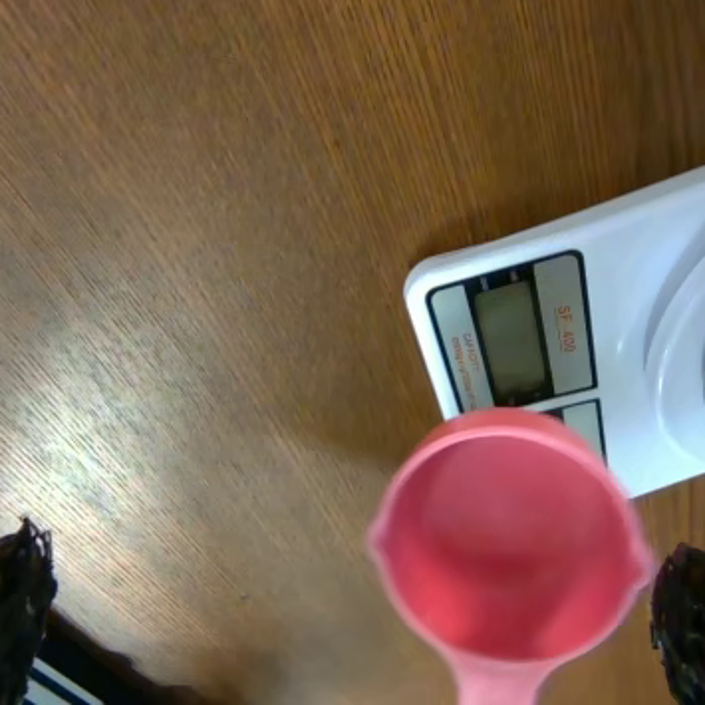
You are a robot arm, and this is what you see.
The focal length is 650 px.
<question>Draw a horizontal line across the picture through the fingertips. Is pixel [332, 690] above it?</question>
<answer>No.</answer>
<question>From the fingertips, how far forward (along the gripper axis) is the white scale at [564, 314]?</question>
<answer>Approx. 0.15 m.</answer>
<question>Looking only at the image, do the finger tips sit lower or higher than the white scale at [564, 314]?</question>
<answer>Lower.</answer>
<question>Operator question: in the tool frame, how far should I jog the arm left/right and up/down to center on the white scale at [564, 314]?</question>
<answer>0.07 m right / 0.02 m down.</answer>
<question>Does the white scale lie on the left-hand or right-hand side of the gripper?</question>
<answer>Right.</answer>
